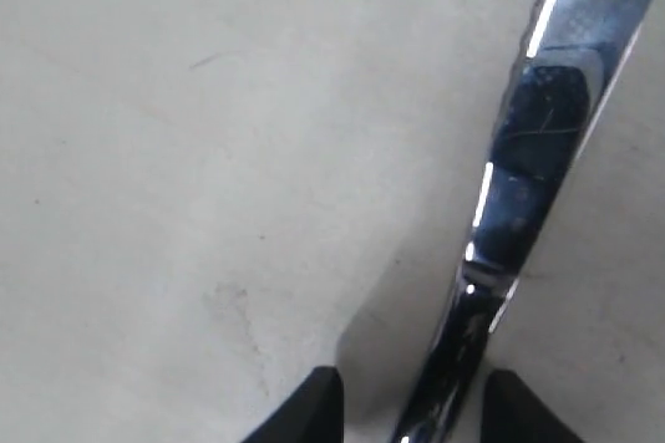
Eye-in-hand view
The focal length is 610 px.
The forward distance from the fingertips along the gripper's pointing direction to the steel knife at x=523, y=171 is 0.7 centimetres.
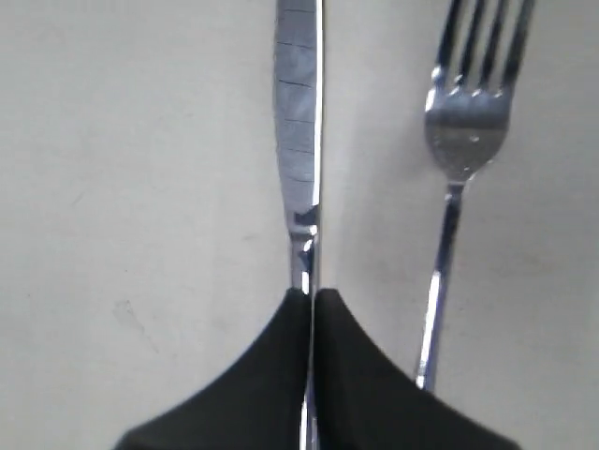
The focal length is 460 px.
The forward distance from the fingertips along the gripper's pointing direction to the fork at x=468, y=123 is 4.9 centimetres.
